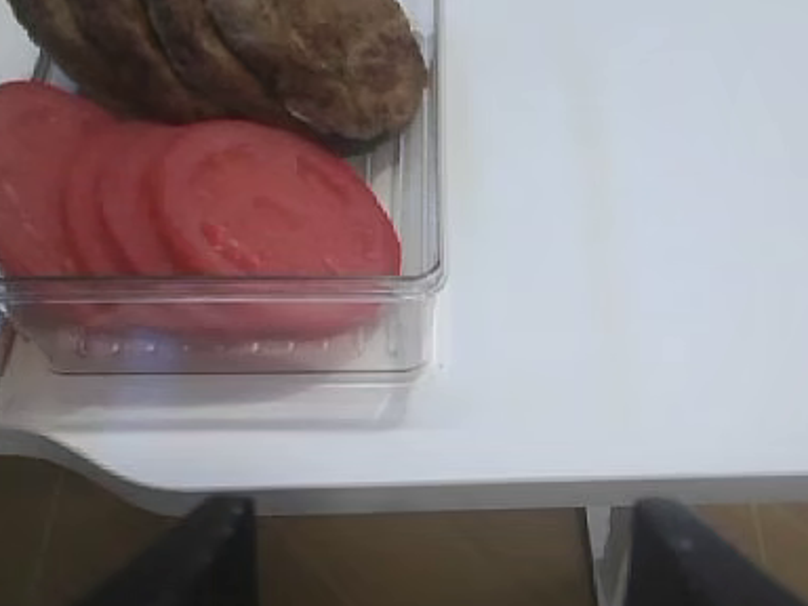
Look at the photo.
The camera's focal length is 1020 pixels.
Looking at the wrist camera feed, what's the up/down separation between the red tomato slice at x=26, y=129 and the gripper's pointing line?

Up by 1.9 cm.

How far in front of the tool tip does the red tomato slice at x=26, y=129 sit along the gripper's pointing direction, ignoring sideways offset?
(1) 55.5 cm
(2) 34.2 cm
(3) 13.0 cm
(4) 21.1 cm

4

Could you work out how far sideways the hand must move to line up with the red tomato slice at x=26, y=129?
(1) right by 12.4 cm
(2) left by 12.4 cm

2

